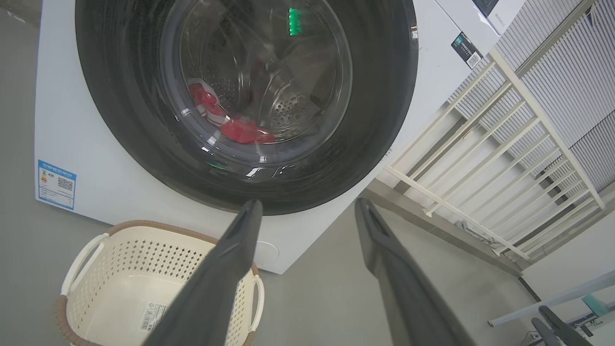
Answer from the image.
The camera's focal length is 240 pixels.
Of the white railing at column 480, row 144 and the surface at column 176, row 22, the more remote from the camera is the white railing at column 480, row 144.
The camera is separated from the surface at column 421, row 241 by one hundred forty-six centimetres.
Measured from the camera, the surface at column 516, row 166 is one hundred fifty-six centimetres away.
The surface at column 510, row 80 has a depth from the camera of one hundred seventeen centimetres.
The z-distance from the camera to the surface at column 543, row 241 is one hundred ninety-three centimetres.
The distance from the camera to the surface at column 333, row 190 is forty-four centimetres.
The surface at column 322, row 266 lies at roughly eighty centimetres from the camera.
